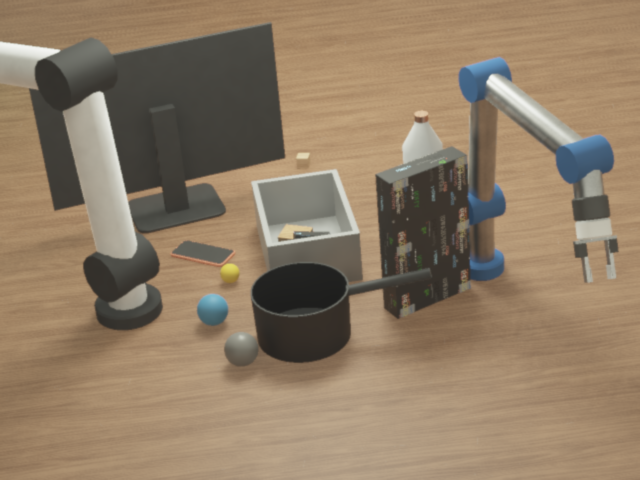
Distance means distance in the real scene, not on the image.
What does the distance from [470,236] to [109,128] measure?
2.609ft

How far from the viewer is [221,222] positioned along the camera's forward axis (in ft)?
10.50

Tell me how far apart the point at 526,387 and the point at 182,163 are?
1.06 metres

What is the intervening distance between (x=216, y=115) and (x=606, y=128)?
1.02m

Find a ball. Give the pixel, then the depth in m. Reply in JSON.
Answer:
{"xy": [241, 349], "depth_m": 2.654}

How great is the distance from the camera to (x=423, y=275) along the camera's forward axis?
8.791 ft

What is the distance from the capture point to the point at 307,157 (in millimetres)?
3389

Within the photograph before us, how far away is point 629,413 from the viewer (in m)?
2.48

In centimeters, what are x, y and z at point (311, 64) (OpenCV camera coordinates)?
(-2.5, -51.7, 396.0)

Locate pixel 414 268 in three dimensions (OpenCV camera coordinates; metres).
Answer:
(0.194, 0.059, 2.760)

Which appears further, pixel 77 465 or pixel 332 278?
pixel 332 278

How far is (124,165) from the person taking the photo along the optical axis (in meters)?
3.17

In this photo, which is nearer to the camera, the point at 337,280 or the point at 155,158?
the point at 337,280

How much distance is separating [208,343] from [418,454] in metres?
0.56

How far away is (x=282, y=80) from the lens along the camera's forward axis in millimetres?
3878

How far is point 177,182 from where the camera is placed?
3205mm

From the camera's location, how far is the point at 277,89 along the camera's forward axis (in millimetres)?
3205

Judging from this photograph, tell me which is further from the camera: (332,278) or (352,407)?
(332,278)
